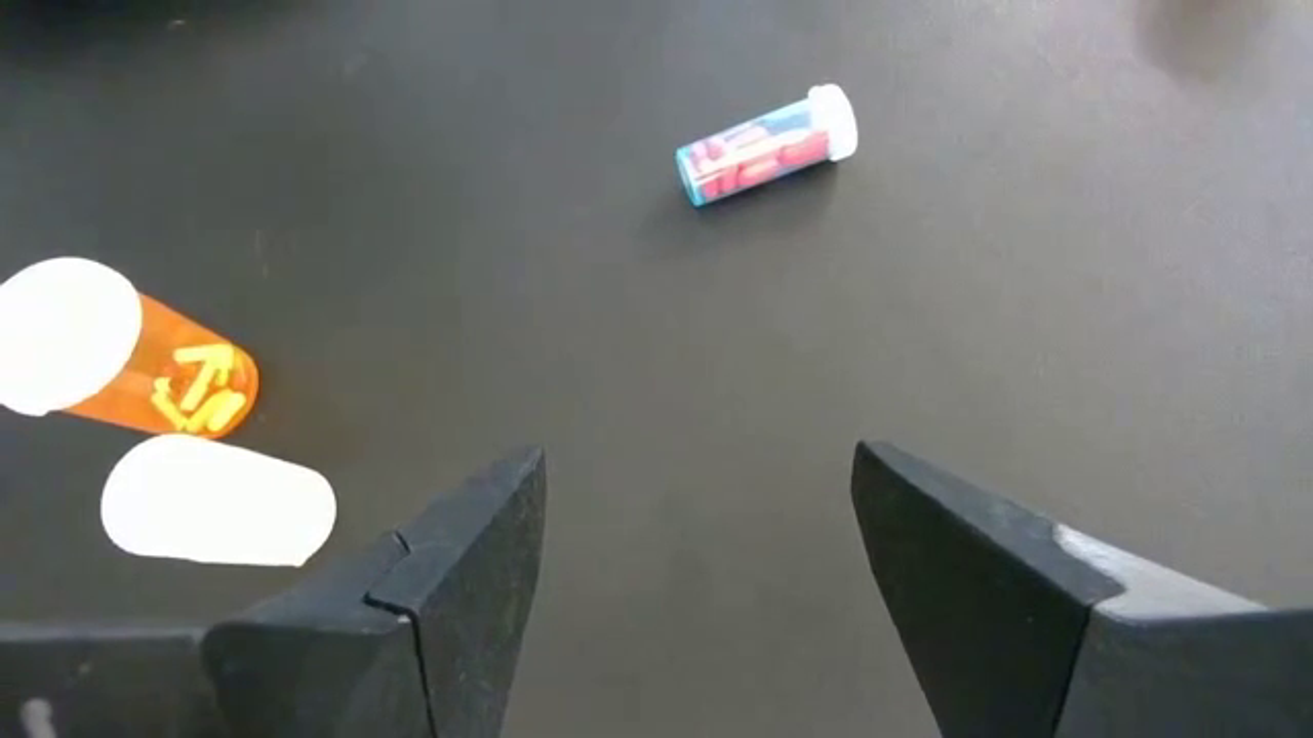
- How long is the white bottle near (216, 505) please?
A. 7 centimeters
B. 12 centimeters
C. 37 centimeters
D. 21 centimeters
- A. 7 centimeters
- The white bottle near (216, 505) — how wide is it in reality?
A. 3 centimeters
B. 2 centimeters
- A. 3 centimeters
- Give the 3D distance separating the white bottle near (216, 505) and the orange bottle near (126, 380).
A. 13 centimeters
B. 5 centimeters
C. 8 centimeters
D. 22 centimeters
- B. 5 centimeters
